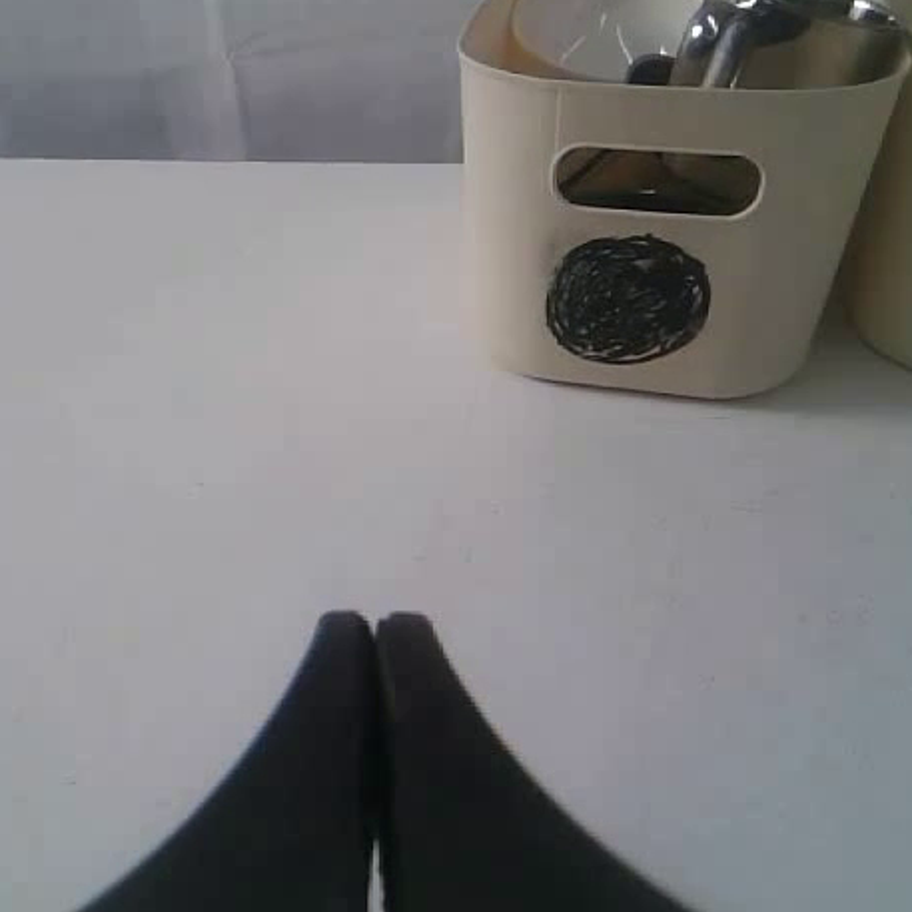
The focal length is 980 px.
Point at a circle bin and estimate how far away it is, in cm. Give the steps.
Location: (663, 228)
Edges: (465, 173), (847, 236)
Size in the image = sqrt((847 - 465)^2 + (236 - 173)^2) = 387 px
True size: about 15.6 cm
Depth = focal length * true size / size in the image = 980 * 15.6 / 387 = 39.5 cm
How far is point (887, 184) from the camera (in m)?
0.43
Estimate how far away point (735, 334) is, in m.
0.42
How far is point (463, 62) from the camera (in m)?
0.40
